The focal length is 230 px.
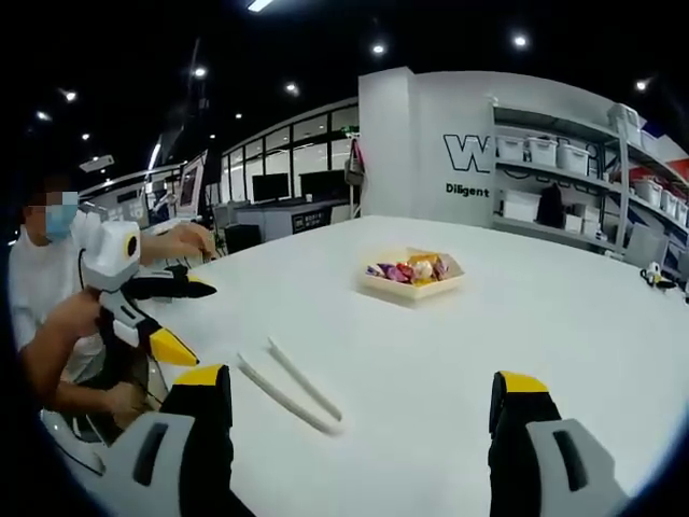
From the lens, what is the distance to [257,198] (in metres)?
2.581

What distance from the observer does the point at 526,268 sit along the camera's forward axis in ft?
1.582

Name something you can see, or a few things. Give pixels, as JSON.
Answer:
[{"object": "seated person", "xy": [46, 309]}]

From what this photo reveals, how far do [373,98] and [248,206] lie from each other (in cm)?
214.1

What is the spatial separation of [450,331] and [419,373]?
92 mm

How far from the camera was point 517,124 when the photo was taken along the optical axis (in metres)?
1.631

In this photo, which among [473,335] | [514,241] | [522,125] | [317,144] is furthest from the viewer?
[317,144]

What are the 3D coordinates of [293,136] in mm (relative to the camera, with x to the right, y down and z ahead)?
(-1260, -2617, 3768)

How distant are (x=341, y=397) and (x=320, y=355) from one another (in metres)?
0.067

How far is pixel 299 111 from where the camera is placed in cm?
331.0

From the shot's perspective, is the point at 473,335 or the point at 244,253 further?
the point at 244,253

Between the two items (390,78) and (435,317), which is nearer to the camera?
(435,317)

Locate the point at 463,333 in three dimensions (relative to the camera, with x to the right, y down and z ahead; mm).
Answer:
(142, 85, 274)

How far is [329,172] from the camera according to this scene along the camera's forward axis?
3074mm

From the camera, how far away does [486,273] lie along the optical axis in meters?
0.466

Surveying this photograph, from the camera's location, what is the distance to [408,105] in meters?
2.113

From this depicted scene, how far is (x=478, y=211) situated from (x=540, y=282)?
2330 mm

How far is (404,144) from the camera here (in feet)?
7.612
